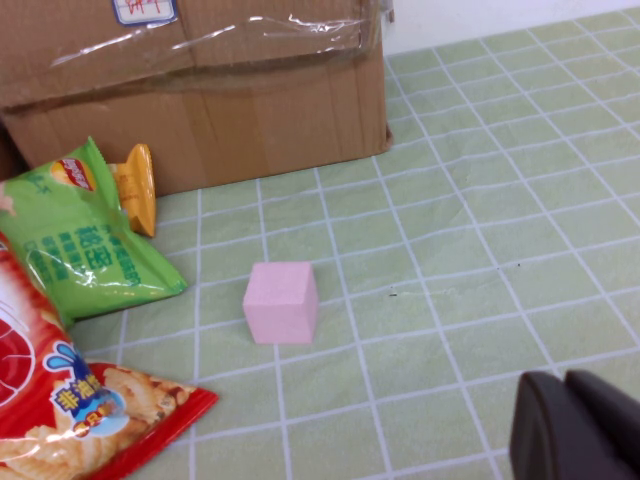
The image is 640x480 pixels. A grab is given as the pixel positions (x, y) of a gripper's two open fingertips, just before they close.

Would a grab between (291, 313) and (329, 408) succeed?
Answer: No

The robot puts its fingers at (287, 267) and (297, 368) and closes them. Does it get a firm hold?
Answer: Yes

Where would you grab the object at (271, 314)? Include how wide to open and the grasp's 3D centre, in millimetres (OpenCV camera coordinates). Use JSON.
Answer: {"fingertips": [[237, 314], [332, 313]], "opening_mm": 61, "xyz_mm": [-20, 37, 378]}

